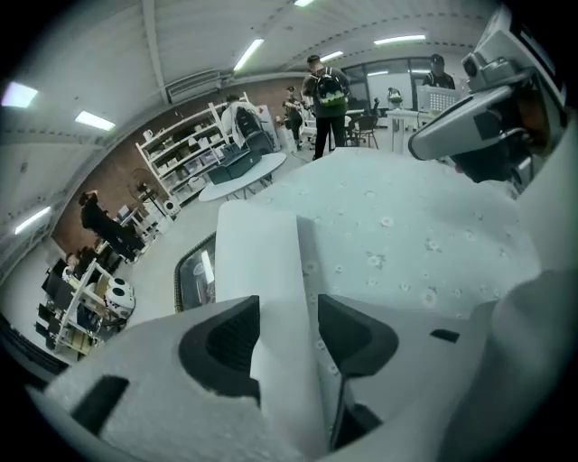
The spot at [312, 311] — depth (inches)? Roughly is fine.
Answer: Roughly 6 inches from the viewpoint.
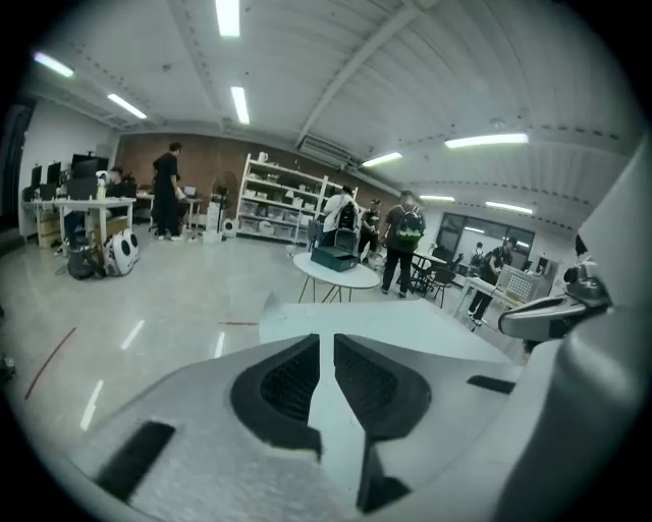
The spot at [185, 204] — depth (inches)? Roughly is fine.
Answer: Roughly 109 inches from the viewpoint.
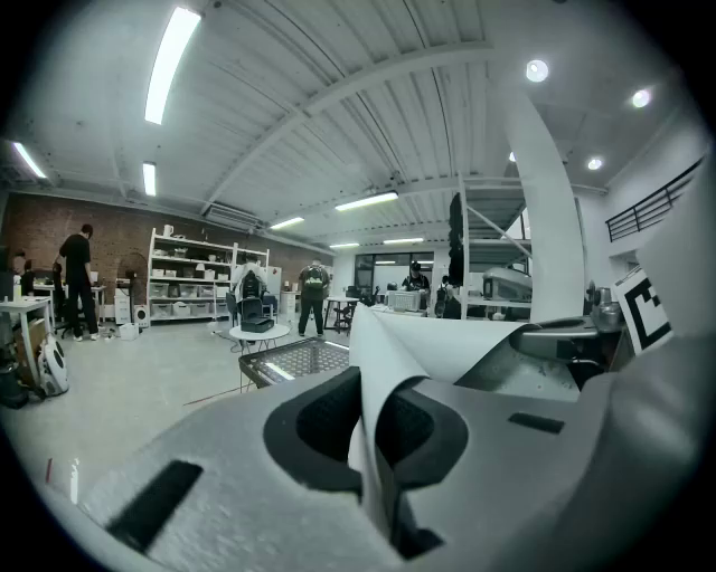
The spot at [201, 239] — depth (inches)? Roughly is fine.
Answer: Roughly 127 inches from the viewpoint.
